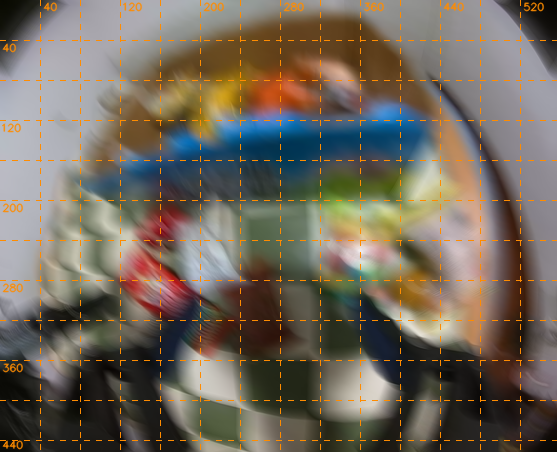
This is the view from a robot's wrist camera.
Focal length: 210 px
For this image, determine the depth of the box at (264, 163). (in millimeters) 139
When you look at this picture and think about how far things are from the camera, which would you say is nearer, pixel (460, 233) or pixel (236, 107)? pixel (460, 233)
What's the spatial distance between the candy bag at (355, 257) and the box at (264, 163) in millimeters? 104
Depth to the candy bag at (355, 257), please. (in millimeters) 169
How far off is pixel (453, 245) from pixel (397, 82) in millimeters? 152
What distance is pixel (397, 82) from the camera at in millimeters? 135
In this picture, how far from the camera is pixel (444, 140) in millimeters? 175
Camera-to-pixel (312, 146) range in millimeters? 120
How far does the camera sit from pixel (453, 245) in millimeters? 132
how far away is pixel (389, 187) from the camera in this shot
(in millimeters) 163
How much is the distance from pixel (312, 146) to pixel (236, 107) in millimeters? 162
